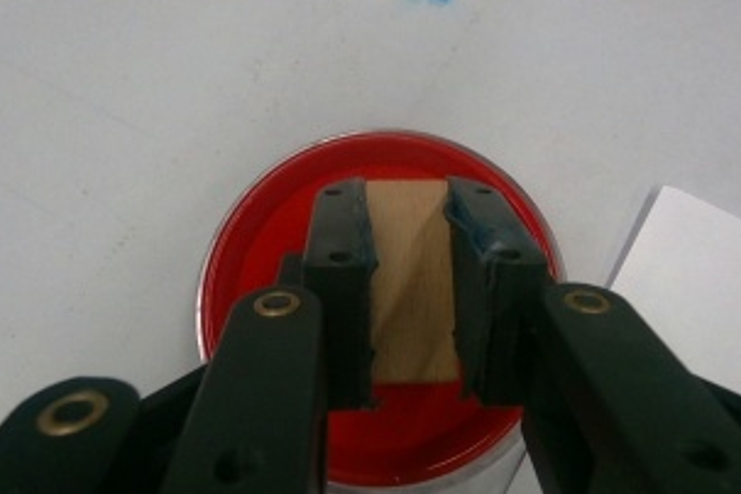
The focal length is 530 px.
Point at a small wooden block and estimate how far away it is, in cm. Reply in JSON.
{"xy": [409, 270], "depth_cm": 9.2}
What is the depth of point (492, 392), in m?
0.084
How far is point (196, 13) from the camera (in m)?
0.152
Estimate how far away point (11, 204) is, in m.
0.141
